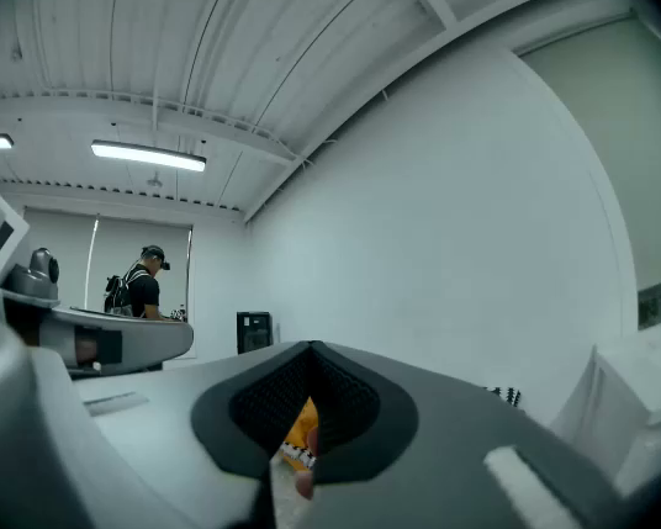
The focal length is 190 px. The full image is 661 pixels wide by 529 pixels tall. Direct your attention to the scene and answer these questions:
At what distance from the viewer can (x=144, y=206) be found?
82.21 inches

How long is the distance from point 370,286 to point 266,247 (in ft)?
6.14

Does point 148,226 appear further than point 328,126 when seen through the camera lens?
Yes

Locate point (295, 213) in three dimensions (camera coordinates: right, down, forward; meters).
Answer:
(-0.412, -0.600, 2.126)

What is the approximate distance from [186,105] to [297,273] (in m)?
2.01

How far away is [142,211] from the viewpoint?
7.005 feet

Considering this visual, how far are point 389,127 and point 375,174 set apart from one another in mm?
397

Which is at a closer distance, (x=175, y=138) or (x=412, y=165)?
(x=412, y=165)

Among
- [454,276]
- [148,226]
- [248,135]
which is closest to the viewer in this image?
[454,276]

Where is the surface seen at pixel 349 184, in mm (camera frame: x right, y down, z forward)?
(171, -684, 1515)

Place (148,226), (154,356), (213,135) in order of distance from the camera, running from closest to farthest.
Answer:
(154,356)
(213,135)
(148,226)

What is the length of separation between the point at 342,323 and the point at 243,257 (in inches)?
94.31

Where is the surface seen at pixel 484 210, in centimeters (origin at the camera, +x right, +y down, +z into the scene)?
(80.2, -26.8, 80.9)

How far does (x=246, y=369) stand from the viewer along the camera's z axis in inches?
2.77

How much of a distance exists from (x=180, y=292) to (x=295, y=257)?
2.16m

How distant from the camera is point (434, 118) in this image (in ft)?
3.13

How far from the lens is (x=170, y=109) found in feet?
3.30

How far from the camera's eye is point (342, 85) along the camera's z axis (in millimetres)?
1203

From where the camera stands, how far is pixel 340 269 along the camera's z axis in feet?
5.11

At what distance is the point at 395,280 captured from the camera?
119.5 centimetres

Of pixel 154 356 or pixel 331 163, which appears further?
pixel 331 163

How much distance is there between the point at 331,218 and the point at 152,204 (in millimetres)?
2989

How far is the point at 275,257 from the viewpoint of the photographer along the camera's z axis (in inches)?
95.92
